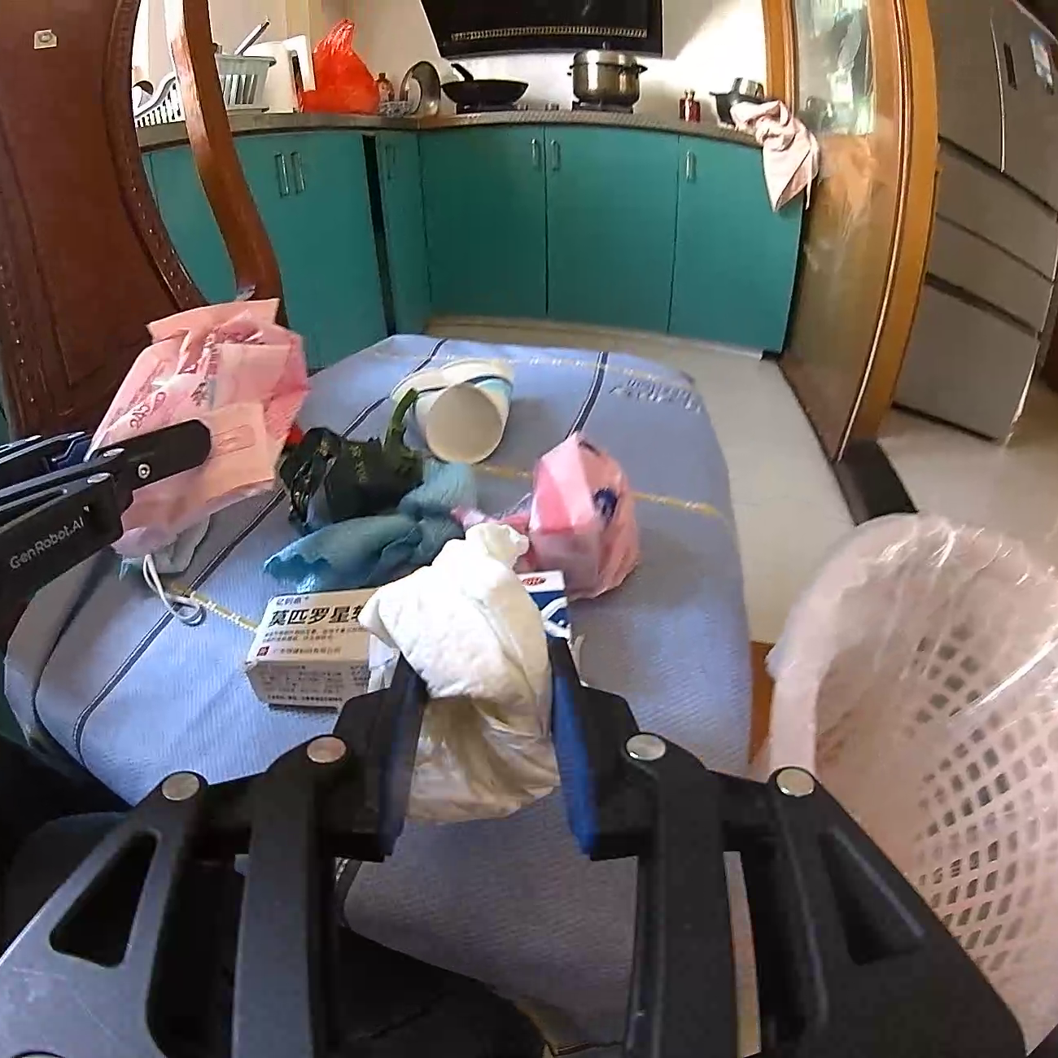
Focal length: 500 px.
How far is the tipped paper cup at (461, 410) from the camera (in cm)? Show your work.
True size ≈ 7.4 cm
Edge pixels: (392, 408), (510, 412)
Apparent size = √((510 - 392)² + (412 - 408)²) = 118 px
Depth = focal length × true size / apparent size = 500 × 7.4 / 118 = 31.4 cm
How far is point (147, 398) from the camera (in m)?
0.156
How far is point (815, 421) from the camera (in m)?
1.175
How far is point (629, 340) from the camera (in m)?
1.563
